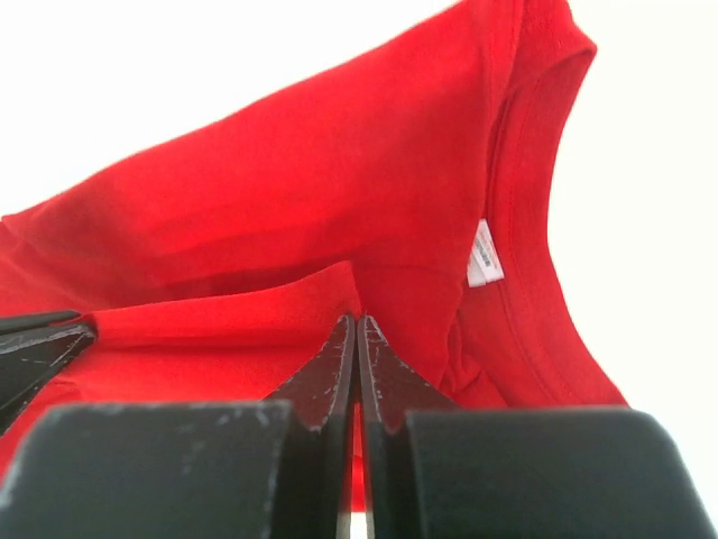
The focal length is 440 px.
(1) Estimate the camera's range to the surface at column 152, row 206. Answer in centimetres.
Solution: Approx. 22.0 cm
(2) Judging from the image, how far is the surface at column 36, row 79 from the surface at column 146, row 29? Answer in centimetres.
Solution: Approx. 8.2 cm
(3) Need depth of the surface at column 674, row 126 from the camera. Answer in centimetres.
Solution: Approx. 16.1 cm
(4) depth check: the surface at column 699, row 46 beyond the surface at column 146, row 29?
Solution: No
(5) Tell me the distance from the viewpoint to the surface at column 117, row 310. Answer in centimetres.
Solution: Approx. 21.3 cm
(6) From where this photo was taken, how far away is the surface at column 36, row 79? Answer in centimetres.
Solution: Approx. 24.6 cm
